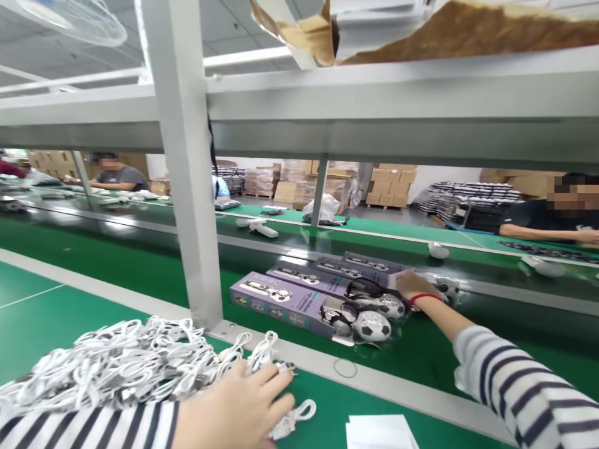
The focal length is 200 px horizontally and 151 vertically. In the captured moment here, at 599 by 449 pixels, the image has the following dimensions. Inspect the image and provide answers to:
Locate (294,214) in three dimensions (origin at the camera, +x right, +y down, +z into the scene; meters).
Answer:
(-0.037, -0.086, 1.350)

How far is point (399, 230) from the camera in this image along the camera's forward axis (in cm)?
117.7

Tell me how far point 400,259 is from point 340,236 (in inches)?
13.68

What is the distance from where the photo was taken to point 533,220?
124.0cm

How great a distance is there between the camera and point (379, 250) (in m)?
0.914

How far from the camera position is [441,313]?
32.0 cm

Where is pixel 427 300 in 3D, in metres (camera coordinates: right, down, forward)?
(0.227, 0.178, 0.357)

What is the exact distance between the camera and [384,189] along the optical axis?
5330 mm

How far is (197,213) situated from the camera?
27.1 centimetres

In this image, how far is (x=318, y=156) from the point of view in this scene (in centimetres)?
95.9

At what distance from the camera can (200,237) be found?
0.285 meters

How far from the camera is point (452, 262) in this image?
0.794 m

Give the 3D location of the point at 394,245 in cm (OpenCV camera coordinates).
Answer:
(44.7, 13.2, 94.6)
